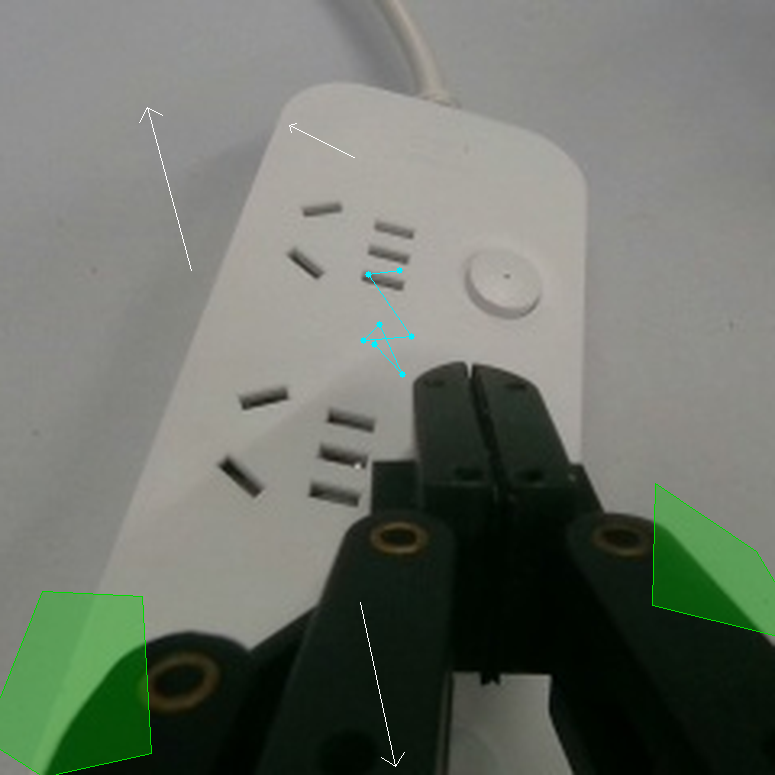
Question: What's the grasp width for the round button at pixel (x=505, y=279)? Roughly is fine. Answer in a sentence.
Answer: A grasp on the round button at pixel (x=505, y=279) requires a jaw opening of about 14 millimetres.

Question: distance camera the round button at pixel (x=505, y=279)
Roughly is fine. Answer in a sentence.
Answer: Looking through the camera, the round button at pixel (x=505, y=279) is about 130 millimetres away.

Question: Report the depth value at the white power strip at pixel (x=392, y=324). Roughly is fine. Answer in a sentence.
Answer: The white power strip at pixel (x=392, y=324) appears at a camera distance of 123 millimetres.

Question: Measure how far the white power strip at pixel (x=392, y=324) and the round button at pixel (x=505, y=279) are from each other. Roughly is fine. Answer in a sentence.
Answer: The Euclidean distance from the white power strip at pixel (x=392, y=324) to the round button at pixel (x=505, y=279) measures 24 millimetres.

